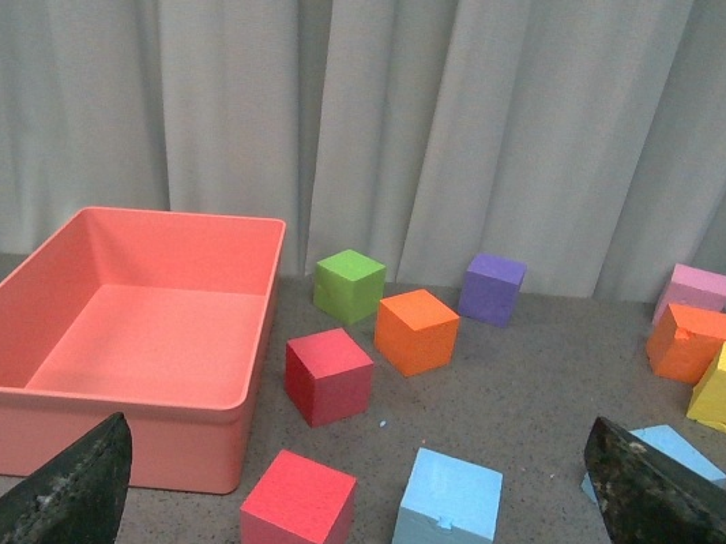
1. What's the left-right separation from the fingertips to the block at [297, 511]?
1.4 cm to the left
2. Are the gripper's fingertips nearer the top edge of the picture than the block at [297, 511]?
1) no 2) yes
2
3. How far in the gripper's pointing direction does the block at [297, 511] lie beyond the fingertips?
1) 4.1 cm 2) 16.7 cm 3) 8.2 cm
2
